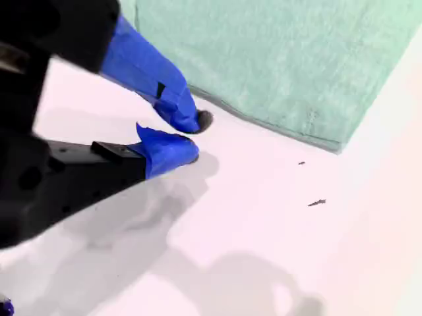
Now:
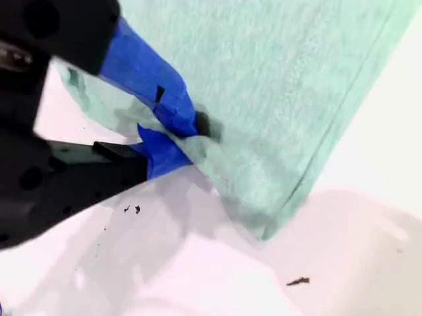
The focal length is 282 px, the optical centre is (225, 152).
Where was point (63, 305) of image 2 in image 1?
[32, 265]
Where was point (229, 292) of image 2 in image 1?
[229, 236]
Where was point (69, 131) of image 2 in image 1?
[71, 96]
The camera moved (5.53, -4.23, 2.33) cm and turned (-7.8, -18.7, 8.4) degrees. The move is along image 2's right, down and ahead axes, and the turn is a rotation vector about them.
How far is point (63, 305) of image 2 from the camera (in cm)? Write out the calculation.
Match in image 1: (32, 265)
Lens distortion: too large to triangulate
Depth by eye ≈ 16.9 cm
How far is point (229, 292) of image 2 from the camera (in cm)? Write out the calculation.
Match in image 1: (229, 236)
Lens distortion: too large to triangulate
Depth by eye ≈ 12.4 cm
